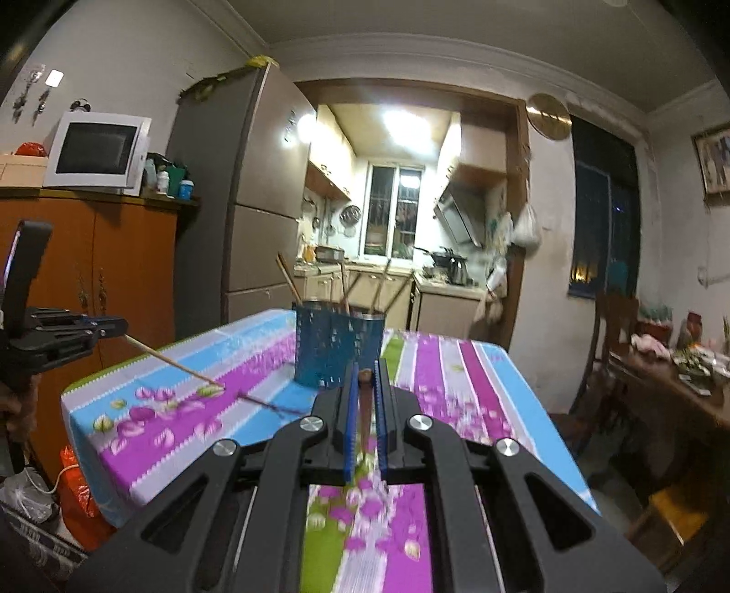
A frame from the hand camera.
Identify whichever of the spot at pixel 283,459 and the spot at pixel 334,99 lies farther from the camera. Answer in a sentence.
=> Looking at the spot at pixel 283,459 and the spot at pixel 334,99, the one further back is the spot at pixel 334,99.
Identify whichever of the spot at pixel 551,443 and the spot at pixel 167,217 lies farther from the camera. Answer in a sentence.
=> Looking at the spot at pixel 551,443 and the spot at pixel 167,217, the one further back is the spot at pixel 167,217.
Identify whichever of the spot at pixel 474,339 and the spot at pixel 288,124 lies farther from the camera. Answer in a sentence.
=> Looking at the spot at pixel 474,339 and the spot at pixel 288,124, the one further back is the spot at pixel 474,339.
